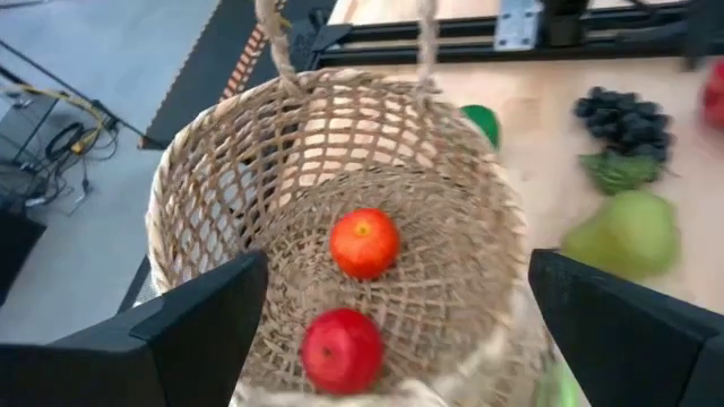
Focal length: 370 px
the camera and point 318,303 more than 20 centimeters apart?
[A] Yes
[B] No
[A] Yes
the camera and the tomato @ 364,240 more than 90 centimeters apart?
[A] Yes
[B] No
[B] No
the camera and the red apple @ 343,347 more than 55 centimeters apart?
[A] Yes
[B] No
[B] No
